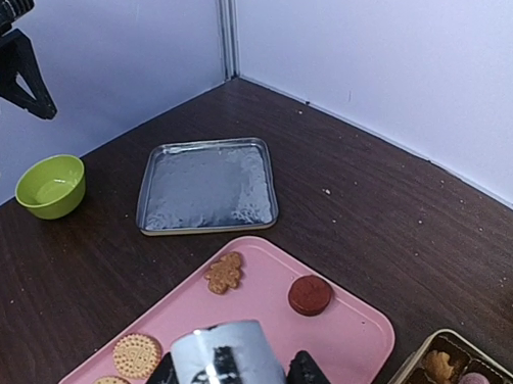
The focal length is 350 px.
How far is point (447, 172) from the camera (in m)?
0.489
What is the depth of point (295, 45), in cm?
63.6
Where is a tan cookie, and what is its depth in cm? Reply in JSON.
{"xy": [137, 351], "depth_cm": 30.8}
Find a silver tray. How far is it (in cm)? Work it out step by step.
Pixel: (202, 186)
Edge pixels: (141, 191), (272, 181)
Span in pixels = sqrt((272 - 141)**2 + (191 - 181)**2) = 131 px
Actual span ~ 19.1 cm
Distance = focal length * actual span / span in pixels = 350 * 19.1 / 131 = 51.0 cm
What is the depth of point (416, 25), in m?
0.438
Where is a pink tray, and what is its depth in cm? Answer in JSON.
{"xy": [347, 339], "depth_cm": 31.2}
